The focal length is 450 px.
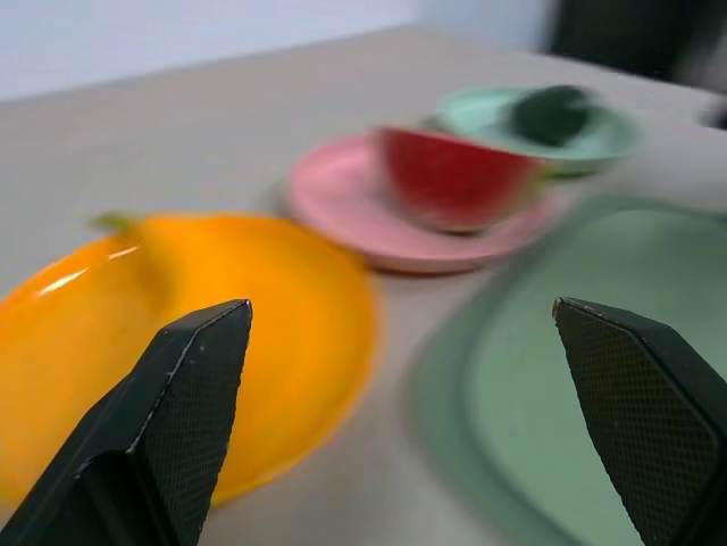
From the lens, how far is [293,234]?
28.4 centimetres

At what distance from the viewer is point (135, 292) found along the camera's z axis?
24.7 cm

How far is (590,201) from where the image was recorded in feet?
1.13

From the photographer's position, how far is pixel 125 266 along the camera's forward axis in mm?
260

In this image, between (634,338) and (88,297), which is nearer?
(634,338)

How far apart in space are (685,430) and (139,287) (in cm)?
25.6

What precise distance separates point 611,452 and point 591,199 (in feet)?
1.03

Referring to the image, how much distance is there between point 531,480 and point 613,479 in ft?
0.34

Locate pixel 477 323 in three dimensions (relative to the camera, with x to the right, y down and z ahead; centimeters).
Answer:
(6.1, 2.6, 24.0)

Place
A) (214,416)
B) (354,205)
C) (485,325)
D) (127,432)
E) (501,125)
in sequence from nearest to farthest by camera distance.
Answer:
1. (127,432)
2. (214,416)
3. (485,325)
4. (354,205)
5. (501,125)

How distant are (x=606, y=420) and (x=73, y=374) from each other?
22.0 centimetres

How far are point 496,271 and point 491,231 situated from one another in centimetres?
4.2

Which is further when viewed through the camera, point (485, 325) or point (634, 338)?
point (485, 325)

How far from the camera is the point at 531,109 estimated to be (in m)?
0.44

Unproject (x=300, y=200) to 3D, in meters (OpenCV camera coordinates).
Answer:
(-0.043, -0.051, 0.304)

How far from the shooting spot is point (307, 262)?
0.883ft

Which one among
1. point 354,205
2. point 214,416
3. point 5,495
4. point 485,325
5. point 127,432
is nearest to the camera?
point 127,432

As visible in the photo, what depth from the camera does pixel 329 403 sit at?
7.59 inches

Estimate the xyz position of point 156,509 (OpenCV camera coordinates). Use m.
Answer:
(-0.028, 0.032, 0.061)

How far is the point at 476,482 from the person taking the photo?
0.17 metres

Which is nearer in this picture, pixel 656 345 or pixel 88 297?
pixel 656 345

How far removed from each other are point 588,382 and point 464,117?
40.6 centimetres

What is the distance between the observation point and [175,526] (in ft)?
0.21
